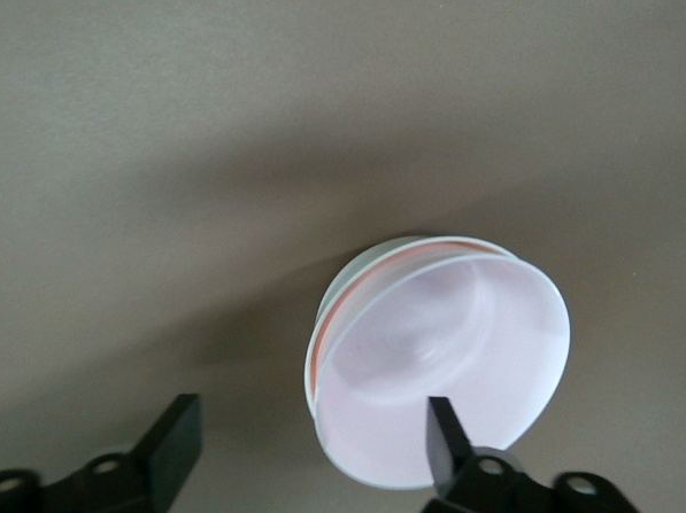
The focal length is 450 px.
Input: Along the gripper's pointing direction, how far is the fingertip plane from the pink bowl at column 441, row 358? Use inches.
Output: Roughly 3.5 in
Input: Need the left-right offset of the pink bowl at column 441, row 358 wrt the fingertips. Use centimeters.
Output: Right by 6.7 cm
